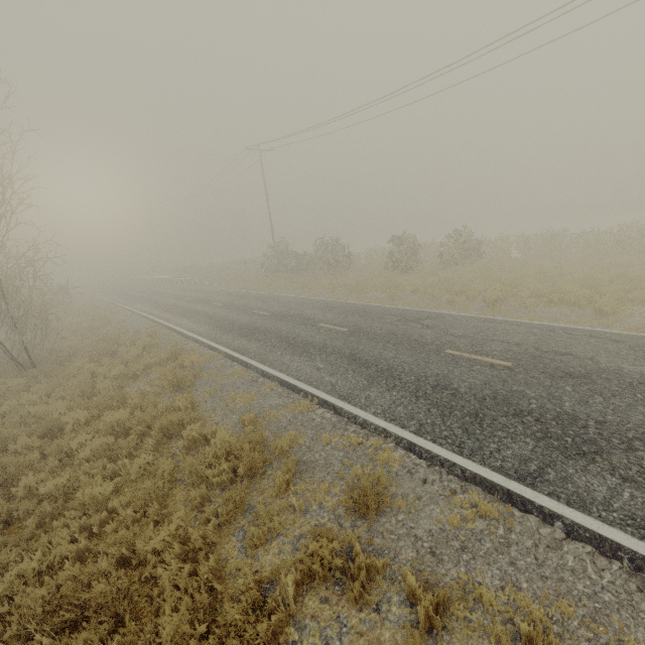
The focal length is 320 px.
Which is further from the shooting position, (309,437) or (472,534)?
(309,437)

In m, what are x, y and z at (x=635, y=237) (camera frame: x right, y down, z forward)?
(17.07, -4.65, 17.59)

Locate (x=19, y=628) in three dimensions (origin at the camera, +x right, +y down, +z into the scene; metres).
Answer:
(-3.84, 3.88, 4.09)

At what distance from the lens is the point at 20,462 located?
23.7 ft

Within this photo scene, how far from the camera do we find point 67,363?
14734 mm

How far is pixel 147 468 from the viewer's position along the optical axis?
262 inches

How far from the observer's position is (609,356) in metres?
7.70

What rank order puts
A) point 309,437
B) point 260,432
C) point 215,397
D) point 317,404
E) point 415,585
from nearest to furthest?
point 415,585 < point 260,432 < point 309,437 < point 317,404 < point 215,397

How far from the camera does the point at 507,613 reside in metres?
3.49

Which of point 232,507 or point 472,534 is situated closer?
point 472,534

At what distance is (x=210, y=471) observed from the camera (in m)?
6.05

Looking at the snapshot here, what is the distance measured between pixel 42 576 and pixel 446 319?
472 inches

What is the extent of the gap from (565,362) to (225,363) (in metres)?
10.3

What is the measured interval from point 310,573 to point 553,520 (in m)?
3.29

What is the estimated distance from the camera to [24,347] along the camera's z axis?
545 inches

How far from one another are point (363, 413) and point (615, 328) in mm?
8040

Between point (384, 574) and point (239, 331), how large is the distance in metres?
12.1

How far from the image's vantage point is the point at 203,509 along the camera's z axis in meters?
5.61

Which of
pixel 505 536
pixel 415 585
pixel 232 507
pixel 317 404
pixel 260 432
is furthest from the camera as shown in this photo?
pixel 317 404

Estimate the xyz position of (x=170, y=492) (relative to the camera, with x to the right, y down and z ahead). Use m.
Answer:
(-2.83, 3.16, 6.01)

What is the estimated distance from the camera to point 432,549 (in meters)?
4.28

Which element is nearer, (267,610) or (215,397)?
(267,610)
